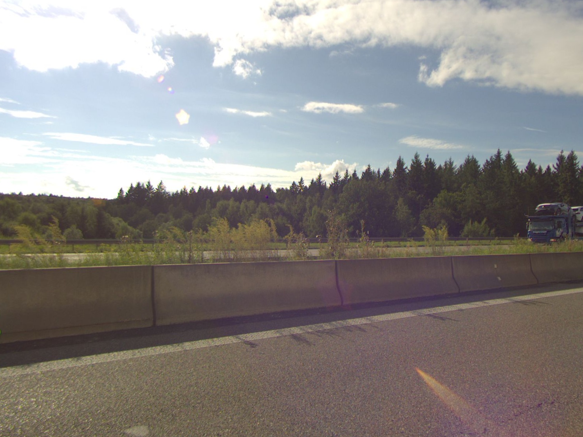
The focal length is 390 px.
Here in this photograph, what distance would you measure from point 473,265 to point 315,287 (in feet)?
16.2

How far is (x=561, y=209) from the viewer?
3556 centimetres

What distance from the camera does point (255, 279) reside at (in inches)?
268

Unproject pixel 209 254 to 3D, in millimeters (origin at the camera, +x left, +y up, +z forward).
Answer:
(1628, -692, 7610)

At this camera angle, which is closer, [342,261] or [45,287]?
[45,287]

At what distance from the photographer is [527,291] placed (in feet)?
29.0

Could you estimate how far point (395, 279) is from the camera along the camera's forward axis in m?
8.47

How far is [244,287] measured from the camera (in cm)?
665

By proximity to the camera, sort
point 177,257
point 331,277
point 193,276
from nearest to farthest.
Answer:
point 193,276, point 177,257, point 331,277

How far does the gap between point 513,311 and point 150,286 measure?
6.23 metres

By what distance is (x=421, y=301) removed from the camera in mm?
7601

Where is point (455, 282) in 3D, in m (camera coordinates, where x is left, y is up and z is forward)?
(-3.93, -1.49, 9.24)

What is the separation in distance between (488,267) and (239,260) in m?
6.85

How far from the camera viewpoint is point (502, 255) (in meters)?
10.6

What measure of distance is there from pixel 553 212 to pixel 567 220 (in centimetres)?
195

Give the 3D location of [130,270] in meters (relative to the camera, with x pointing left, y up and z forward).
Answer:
(2.40, -0.74, 5.75)

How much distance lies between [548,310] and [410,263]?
2.71 meters

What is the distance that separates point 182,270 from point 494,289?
734 centimetres

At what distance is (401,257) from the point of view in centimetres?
864

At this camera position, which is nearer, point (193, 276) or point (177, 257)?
point (193, 276)

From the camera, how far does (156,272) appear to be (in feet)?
19.4

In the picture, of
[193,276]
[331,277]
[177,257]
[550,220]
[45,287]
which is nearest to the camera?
[45,287]

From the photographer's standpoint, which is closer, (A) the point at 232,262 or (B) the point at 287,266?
(A) the point at 232,262
